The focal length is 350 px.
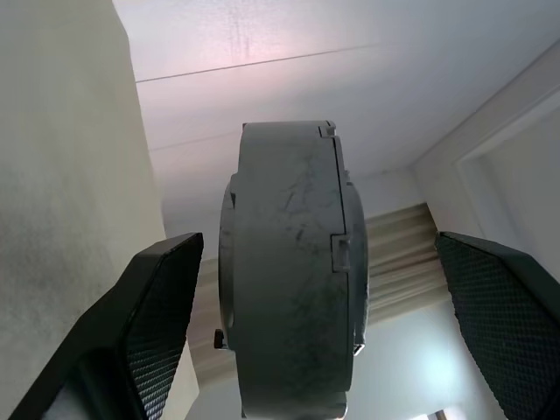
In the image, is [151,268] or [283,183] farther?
[283,183]

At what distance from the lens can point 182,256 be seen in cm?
8.8

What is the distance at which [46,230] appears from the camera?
0.696 ft

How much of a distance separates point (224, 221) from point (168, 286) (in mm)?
21

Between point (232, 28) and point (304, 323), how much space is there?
948 millimetres

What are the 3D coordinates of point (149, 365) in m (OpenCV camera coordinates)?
(-0.026, 0.030, 0.067)

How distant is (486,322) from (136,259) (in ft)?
0.274

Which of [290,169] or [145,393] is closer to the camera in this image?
[145,393]

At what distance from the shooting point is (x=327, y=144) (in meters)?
0.102

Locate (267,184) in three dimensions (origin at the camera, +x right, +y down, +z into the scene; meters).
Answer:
(-0.004, -0.008, 0.094)

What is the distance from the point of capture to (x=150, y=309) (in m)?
0.068

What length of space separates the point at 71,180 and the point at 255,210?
0.790ft

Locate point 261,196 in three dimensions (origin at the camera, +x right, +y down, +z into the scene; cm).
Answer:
(-0.5, -0.5, 9.1)

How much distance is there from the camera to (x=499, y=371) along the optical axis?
7.7 centimetres

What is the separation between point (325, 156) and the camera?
0.325 feet

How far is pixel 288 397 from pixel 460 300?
5.3cm

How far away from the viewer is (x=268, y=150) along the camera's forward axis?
10.2cm

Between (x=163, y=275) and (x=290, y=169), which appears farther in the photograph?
(x=290, y=169)

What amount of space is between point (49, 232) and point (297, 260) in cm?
20.1

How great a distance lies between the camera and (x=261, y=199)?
91 millimetres

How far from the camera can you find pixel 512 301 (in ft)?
0.230
